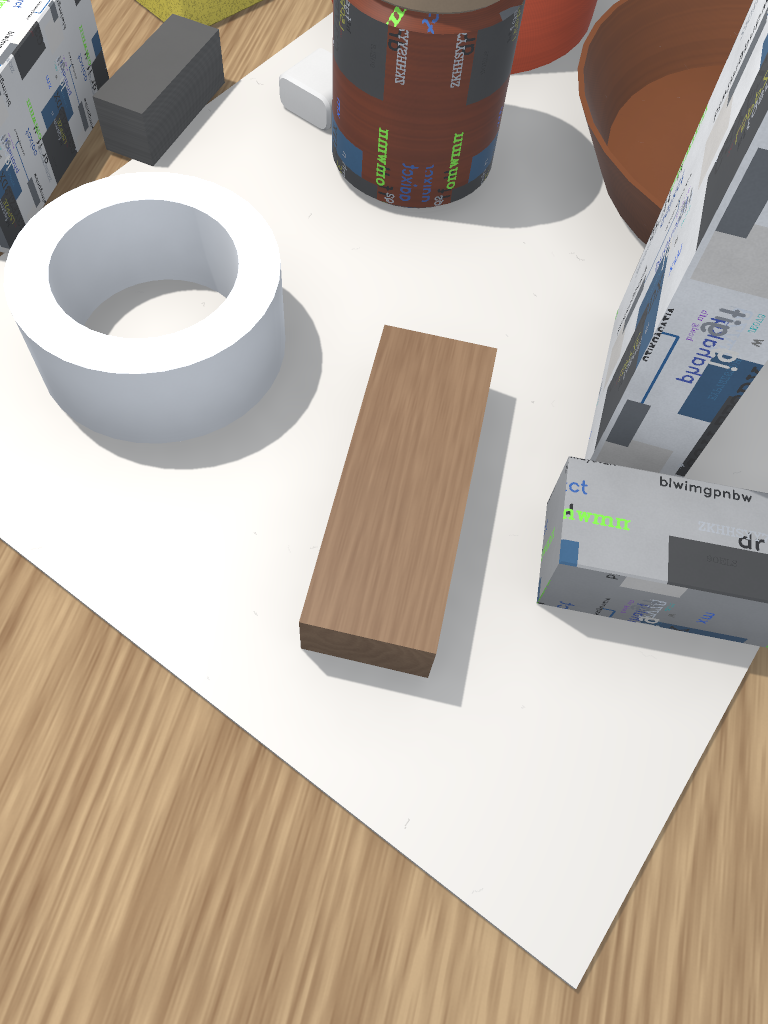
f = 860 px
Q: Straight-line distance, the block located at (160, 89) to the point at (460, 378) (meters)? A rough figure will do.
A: 0.22
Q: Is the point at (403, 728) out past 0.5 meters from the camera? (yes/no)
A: No.
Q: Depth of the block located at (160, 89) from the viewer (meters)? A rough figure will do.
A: 0.43
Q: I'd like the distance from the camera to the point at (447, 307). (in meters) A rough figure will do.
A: 0.41
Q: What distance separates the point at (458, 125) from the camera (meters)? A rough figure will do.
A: 0.40
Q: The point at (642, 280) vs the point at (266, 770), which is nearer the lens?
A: point at (266, 770)
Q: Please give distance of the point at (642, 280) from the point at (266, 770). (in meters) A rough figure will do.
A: 0.24
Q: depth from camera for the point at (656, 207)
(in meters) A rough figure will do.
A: 0.39
